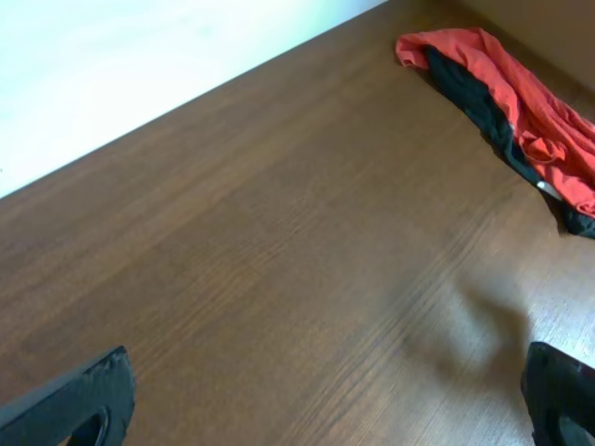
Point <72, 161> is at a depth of 49.2 cm.
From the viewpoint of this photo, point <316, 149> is 56.7 cm away.
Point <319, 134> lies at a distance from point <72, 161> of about 31.3 cm.
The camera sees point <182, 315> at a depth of 41.9 cm.
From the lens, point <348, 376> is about 41.2 cm away.
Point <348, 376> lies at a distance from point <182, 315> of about 18.1 cm.
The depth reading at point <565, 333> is 47.8 cm.
